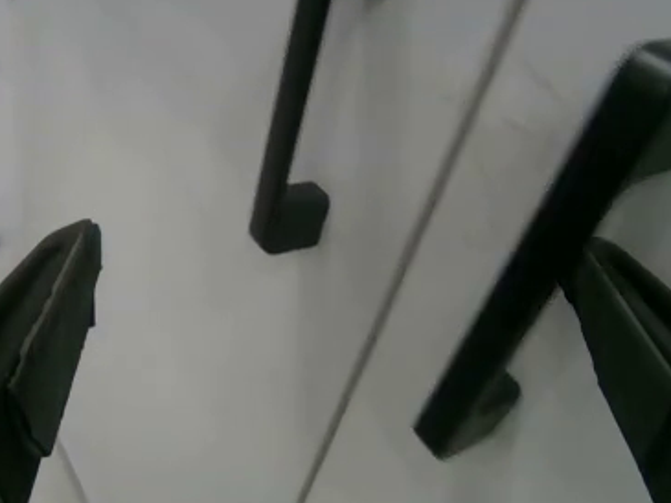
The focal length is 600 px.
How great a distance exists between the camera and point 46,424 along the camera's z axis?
0.089 m

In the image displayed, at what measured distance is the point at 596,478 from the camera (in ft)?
0.457

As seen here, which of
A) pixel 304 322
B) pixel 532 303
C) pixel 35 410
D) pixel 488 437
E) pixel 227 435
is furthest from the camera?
pixel 227 435

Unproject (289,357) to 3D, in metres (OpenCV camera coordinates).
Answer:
(-0.018, 0.040, 0.227)

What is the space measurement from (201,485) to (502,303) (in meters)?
0.258

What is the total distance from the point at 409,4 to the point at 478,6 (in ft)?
0.068

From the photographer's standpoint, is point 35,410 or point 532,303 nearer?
point 35,410

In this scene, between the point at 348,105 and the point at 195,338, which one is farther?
the point at 195,338

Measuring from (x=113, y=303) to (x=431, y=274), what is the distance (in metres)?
0.273

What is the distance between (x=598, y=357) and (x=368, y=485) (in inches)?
4.74

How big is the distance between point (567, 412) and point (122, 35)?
0.252 metres

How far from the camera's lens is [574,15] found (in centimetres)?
12.1

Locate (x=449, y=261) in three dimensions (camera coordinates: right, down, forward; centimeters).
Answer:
(2.9, 0.3, 15.9)

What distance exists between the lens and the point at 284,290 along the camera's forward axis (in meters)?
0.220

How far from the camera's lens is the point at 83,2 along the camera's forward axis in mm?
310

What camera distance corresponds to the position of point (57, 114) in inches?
15.22

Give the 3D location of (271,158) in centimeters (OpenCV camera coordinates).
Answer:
(-1.9, -2.6, 16.9)

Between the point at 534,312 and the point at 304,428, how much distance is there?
0.436 ft

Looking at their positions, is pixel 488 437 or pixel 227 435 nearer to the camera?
pixel 488 437

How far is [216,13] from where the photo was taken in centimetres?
21.6

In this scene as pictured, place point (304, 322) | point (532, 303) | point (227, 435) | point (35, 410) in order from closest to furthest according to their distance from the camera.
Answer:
point (35, 410)
point (532, 303)
point (304, 322)
point (227, 435)

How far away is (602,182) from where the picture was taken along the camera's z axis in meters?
0.103

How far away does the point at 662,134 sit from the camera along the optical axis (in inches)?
3.81
